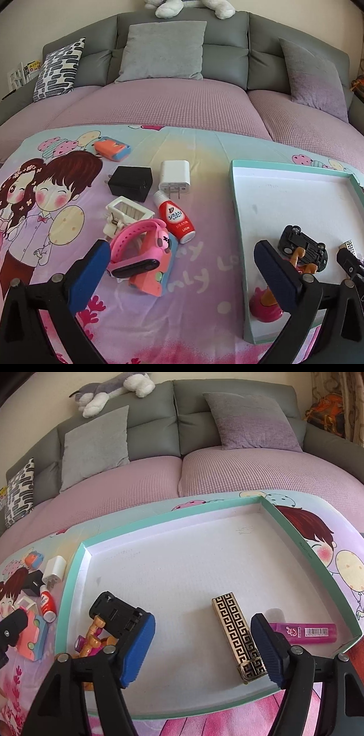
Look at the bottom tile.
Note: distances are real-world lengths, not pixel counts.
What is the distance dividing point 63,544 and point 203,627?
339 millimetres

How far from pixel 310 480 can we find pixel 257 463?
16.7 cm

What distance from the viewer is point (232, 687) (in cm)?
10.4

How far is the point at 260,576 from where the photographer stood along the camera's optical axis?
0.564 ft

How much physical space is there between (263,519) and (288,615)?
151 millimetres

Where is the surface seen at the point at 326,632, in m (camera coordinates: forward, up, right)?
(0.101, -0.068, 0.128)

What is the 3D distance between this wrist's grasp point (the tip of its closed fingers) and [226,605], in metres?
0.028

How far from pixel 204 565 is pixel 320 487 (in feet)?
1.454

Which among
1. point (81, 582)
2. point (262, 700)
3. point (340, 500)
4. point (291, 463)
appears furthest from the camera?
point (291, 463)

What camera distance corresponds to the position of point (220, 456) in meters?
0.536

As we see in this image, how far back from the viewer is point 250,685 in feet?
0.335

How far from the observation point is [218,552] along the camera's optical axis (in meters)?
0.208

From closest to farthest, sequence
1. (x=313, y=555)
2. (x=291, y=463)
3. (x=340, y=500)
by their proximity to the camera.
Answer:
1. (x=313, y=555)
2. (x=340, y=500)
3. (x=291, y=463)

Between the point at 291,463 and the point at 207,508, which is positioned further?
the point at 291,463

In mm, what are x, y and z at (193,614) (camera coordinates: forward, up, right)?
(159, -58, 10)

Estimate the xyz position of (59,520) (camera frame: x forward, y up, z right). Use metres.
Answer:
(0.442, 0.115, -0.391)

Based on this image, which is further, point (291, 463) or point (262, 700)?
point (291, 463)

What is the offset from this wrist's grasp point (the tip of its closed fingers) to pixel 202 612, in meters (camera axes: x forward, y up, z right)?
(0.034, -0.008, 0.004)

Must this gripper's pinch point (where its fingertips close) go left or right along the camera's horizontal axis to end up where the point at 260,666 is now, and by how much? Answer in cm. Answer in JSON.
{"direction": "right", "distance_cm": 4.2}

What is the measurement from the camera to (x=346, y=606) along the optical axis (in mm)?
99

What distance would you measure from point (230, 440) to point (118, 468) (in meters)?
0.486

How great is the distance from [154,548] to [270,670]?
0.660ft

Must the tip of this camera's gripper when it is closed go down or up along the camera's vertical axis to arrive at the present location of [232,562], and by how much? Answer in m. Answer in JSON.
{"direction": "up", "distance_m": 0.039}

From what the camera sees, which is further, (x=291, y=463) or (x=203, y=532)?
(x=291, y=463)

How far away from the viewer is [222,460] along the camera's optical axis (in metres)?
0.486

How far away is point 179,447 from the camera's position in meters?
0.784

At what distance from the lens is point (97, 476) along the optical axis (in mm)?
655
